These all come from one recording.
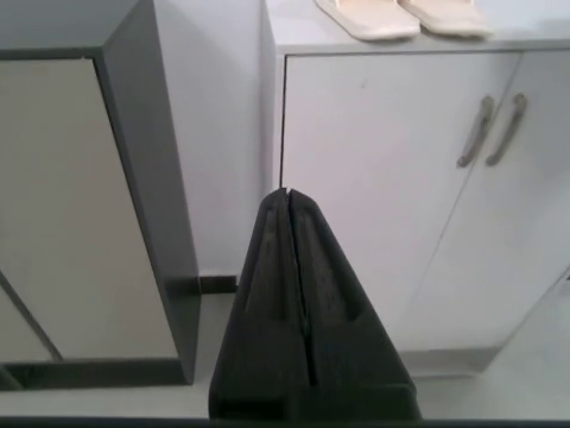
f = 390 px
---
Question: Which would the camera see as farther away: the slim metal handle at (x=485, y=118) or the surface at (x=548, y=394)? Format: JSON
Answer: {"estimate": "surface at (x=548, y=394)"}

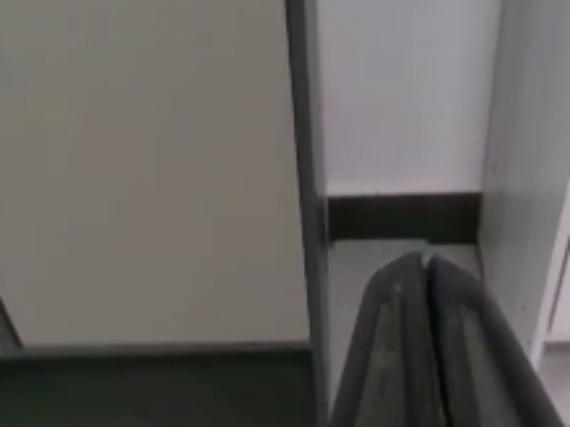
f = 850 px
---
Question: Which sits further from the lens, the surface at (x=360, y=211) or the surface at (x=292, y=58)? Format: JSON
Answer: {"estimate": "surface at (x=360, y=211)"}

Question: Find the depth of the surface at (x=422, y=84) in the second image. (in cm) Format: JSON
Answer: {"estimate_cm": 80.6}

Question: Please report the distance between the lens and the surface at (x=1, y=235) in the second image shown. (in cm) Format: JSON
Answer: {"estimate_cm": 59.1}

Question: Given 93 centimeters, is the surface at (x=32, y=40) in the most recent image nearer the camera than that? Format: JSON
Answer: {"estimate": true}

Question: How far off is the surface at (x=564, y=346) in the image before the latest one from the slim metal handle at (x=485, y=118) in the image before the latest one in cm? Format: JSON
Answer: {"estimate_cm": 80.4}

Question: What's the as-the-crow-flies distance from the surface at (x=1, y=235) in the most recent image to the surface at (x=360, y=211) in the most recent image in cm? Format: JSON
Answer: {"estimate_cm": 40.7}

